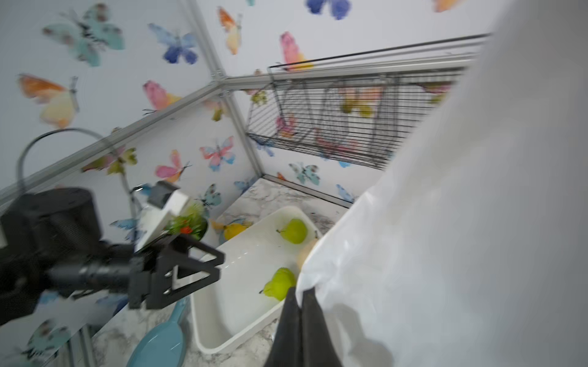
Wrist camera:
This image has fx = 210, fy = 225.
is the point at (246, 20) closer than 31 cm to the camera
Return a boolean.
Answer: false
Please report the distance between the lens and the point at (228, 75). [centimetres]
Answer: 72 cm
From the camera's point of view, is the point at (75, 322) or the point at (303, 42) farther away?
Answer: the point at (75, 322)
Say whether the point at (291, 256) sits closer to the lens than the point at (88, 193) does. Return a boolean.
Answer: false
